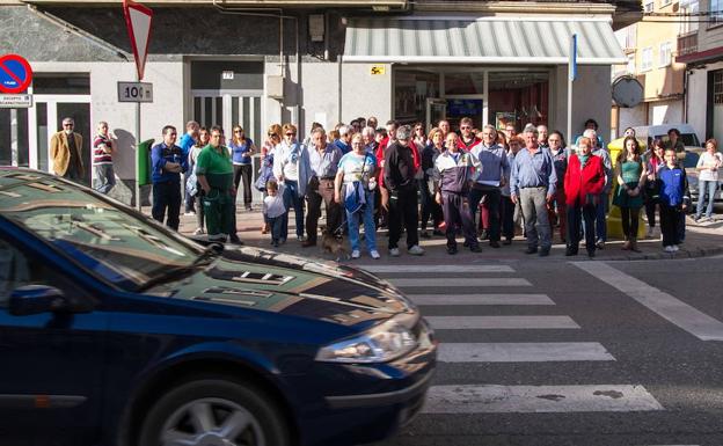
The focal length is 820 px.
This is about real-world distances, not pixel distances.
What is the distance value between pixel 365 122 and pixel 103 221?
11.2 m

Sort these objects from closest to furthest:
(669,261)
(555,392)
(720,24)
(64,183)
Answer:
1. (64,183)
2. (555,392)
3. (669,261)
4. (720,24)

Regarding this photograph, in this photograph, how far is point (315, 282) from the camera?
14.6ft

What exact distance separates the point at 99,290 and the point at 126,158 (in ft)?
45.9

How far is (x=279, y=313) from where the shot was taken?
385 cm

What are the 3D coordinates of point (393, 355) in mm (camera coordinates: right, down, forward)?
(154, 638, 3947)

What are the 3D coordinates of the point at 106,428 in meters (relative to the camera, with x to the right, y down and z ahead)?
(-1.16, 0.93, 3.72)

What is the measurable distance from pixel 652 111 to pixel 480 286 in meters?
39.1

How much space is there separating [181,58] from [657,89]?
3304 centimetres

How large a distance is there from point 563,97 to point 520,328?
38.2 feet

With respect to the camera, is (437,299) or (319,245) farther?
(319,245)

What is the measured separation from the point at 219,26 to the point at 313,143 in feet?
18.7

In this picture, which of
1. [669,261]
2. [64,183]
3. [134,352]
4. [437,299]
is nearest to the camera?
[134,352]

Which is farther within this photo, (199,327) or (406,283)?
(406,283)

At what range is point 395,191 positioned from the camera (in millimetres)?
11727

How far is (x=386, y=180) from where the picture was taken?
38.0 ft

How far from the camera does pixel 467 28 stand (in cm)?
1694

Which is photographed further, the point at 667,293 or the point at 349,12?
the point at 349,12

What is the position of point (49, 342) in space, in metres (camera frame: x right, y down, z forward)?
(-1.41, 0.54, 3.68)

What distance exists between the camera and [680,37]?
39.7 meters

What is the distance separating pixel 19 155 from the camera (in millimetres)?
17344

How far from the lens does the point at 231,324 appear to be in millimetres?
3732

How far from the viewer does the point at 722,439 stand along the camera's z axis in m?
4.77
